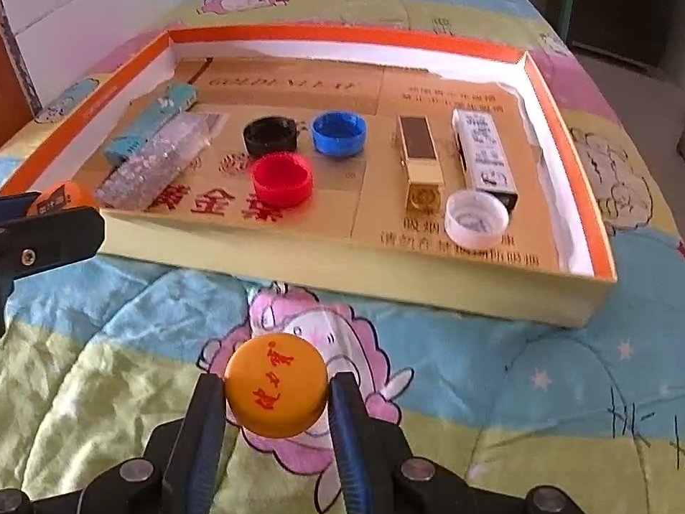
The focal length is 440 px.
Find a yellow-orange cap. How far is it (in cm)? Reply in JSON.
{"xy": [277, 377], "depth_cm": 11.9}
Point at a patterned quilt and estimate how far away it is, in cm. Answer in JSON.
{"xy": [616, 410], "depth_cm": 13.3}
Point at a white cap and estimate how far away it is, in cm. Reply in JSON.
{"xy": [477, 219], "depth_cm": 19.2}
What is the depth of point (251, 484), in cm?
13.7
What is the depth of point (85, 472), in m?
0.14
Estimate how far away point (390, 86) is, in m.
0.29
